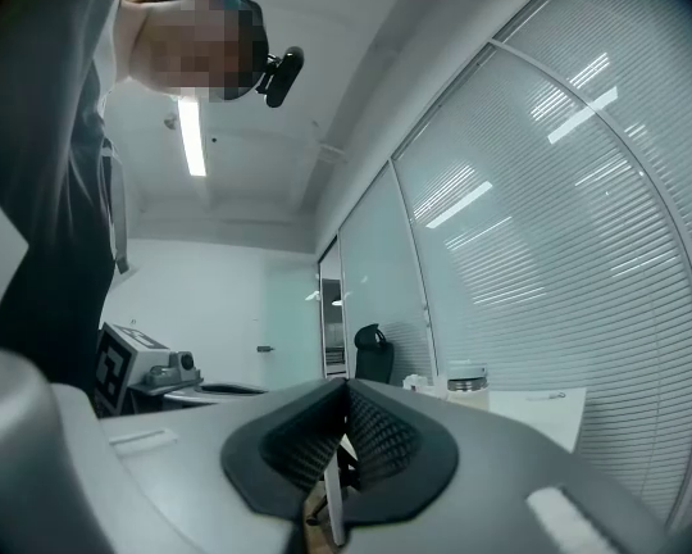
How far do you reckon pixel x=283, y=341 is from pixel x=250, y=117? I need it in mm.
My estimate is 2805 mm.
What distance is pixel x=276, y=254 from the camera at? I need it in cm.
Around 283.0 cm.
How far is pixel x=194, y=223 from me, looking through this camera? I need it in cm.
Estimated at 247.8 cm.
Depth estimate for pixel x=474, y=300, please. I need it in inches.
It's about 30.1 in away.
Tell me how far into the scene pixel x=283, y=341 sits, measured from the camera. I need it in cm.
About 245.2 cm from the camera.
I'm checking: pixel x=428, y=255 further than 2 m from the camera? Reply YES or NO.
NO
